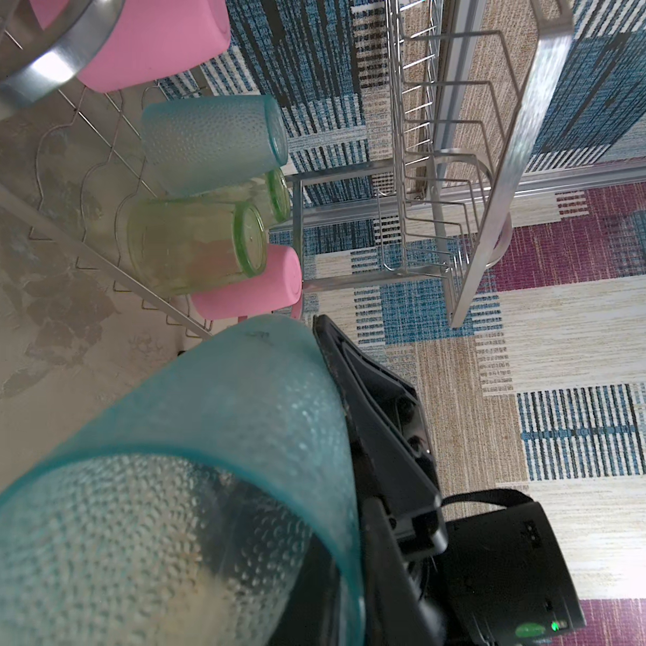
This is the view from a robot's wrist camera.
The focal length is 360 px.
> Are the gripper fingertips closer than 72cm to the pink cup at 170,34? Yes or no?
Yes.
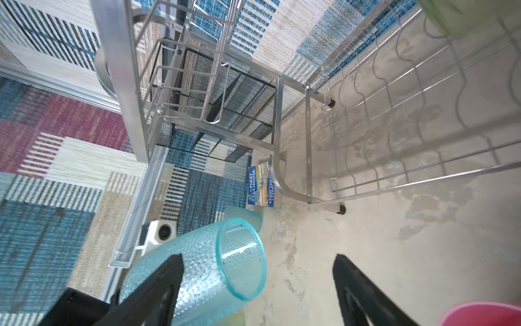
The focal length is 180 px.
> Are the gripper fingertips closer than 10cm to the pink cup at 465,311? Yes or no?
No.
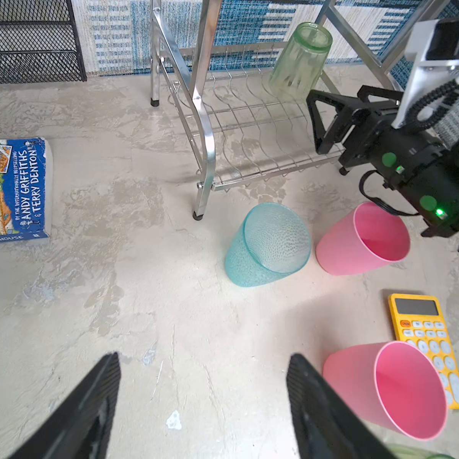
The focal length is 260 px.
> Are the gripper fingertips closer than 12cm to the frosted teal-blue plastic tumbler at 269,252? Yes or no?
No.
